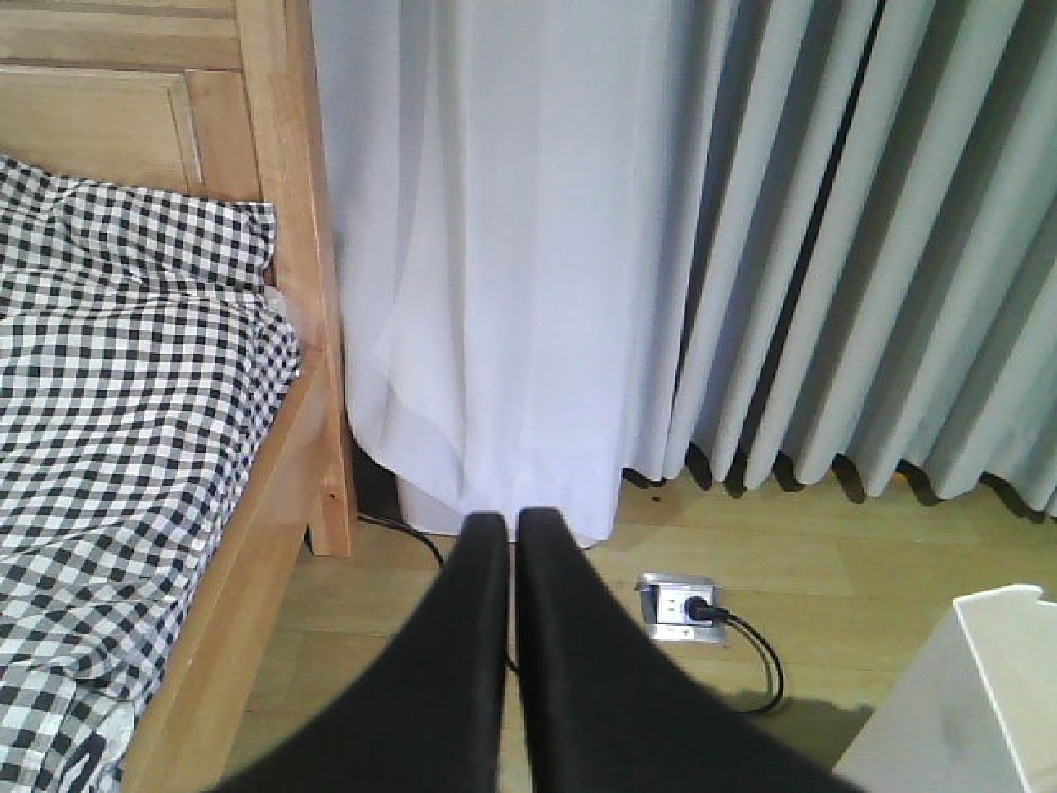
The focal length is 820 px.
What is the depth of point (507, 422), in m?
1.176
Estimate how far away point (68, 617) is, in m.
0.557
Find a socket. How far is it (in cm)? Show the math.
Pixel: (666, 593)
Edges: (679, 639), (683, 575)
Size in pixels = sqrt((683 - 679)^2 + (639 - 575)^2) = 64 px
Actual size ≈ 9.9 cm
Distance from the camera = focal length * actual size / size in pixels = 820 * 9.9 / 64 = 126.8 cm
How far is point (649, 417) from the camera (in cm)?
138.0
